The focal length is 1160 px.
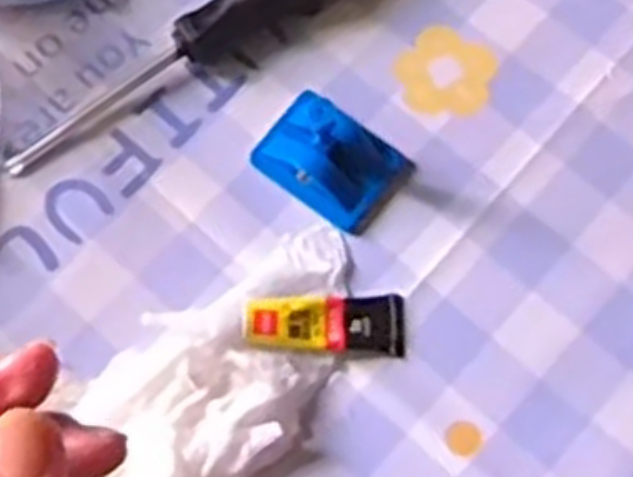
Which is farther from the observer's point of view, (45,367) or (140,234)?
(140,234)

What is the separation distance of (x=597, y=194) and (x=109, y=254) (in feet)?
0.56

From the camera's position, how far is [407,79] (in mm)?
417

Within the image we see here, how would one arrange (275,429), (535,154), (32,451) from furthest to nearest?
(535,154)
(275,429)
(32,451)

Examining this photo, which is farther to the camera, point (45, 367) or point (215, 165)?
point (215, 165)

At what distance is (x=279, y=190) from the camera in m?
0.41

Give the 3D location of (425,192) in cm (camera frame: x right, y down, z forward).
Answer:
(3.8, -1.6, 40.6)

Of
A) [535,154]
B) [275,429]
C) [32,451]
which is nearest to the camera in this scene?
[32,451]

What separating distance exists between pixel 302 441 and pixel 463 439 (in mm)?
52

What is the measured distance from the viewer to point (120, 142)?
416 millimetres

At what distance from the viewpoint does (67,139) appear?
0.42 m

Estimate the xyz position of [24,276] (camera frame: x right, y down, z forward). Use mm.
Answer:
(-100, 13, 403)

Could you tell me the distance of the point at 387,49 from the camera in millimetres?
421

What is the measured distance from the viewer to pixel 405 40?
42.1 cm

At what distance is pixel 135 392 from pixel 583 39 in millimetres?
202

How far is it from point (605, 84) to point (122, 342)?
0.630 ft

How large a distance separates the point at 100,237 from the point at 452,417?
0.13m

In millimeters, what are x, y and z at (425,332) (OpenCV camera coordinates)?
(36, 31, 391)

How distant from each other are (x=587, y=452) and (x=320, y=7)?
0.602ft

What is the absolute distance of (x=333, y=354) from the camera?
1.265 ft

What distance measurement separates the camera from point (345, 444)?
381 millimetres

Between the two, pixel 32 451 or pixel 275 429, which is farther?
pixel 275 429

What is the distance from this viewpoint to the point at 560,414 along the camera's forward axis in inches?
15.03
